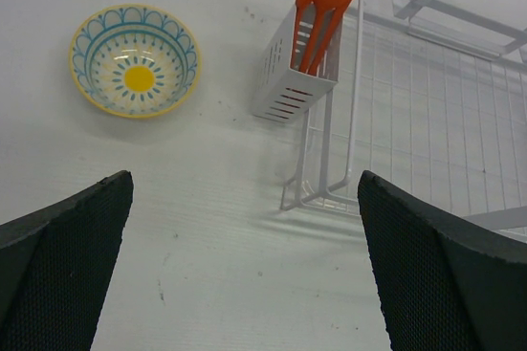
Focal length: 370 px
### Please tell me the depth of the blue-patterned bowl as seen from the camera. Give it in centimeters. Answer in JSON.
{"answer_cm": 39.5}

### Tell me how wide the blue-patterned bowl is. Give it in centimeters. Answer in JSON.
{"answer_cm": 11.8}

### From this vantage point, how far off is the white cutlery holder in centimeters? Answer in JSON.
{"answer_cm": 36.0}

